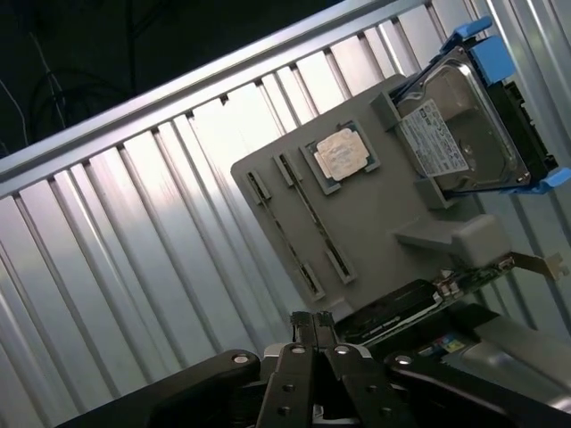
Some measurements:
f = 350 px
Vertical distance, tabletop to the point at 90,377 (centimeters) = 0.0
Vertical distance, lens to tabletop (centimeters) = 37.3
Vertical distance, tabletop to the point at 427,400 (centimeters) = 28.1
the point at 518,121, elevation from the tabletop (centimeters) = 15.6
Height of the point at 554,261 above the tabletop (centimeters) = 12.8
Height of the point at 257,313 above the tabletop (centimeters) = 0.0
